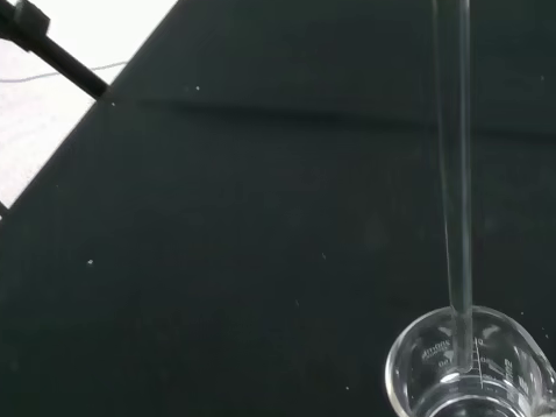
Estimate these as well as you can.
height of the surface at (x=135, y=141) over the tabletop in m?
about 0.000 m
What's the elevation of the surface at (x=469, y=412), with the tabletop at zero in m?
about 0.018 m
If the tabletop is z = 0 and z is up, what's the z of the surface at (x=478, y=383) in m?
about 0.038 m
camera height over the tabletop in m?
about 0.374 m
